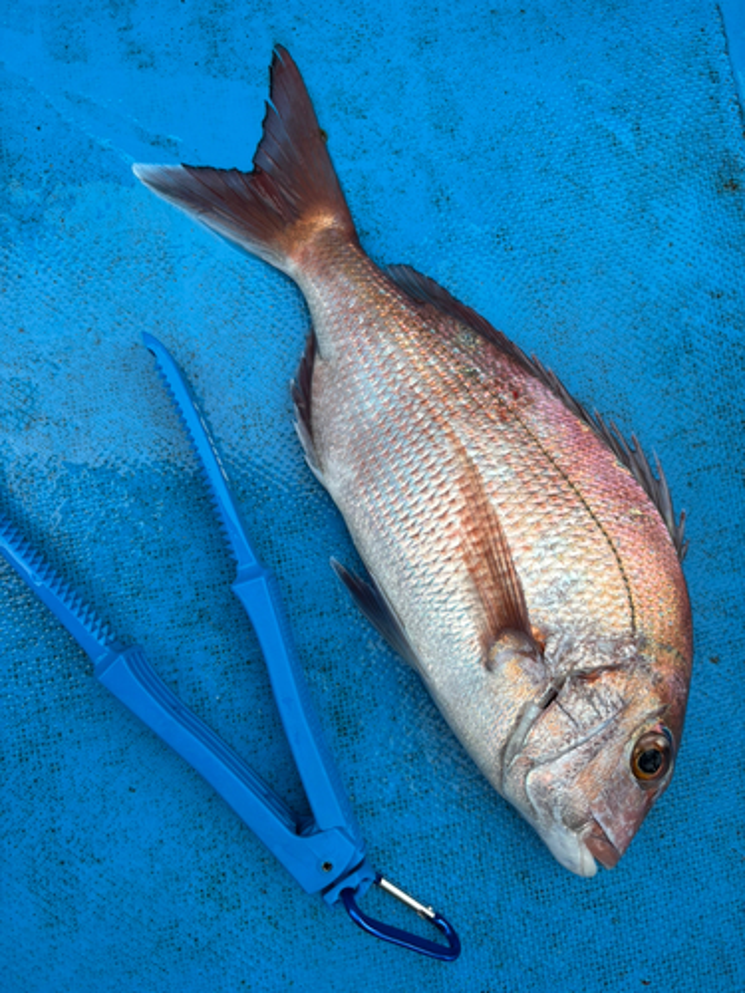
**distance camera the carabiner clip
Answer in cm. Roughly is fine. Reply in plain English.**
In camera coordinates, the carabiner clip has a depth of 42 centimeters.

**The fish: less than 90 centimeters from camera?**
Yes

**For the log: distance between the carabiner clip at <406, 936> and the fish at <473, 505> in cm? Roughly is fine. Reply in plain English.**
Measured in 3D, the distance from the carabiner clip at <406, 936> to the fish at <473, 505> is 19 centimeters.

